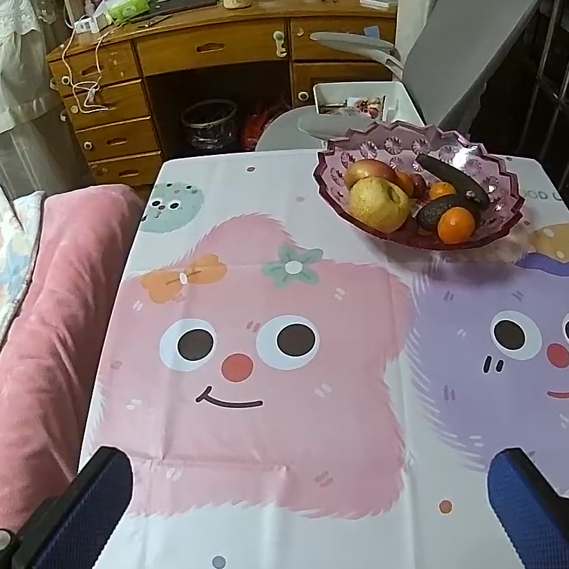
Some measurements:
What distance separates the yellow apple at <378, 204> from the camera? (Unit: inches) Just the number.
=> 17.6
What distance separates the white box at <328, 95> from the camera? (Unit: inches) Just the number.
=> 40.6
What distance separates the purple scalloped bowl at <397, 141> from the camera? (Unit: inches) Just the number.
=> 22.9
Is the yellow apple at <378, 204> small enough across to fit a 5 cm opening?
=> No
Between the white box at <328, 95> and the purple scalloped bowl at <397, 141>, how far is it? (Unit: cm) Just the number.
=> 58.0
